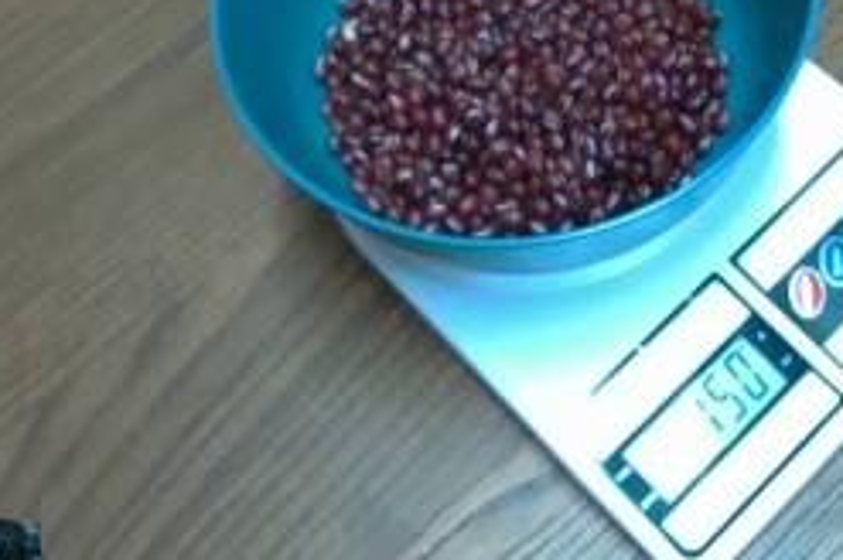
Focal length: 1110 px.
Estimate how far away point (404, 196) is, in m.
0.326
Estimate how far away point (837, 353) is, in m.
0.338
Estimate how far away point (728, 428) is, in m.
0.329
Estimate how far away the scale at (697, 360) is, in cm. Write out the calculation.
Real span ≈ 14.9 cm
Edge pixels: (517, 412), (841, 89)
Span in the image = sqrt((841 - 517)^2 + (412 - 89)^2) = 457 px
Distance = focal length * real span / span in the image = 1110 * 14.9 / 457 = 36.2 cm
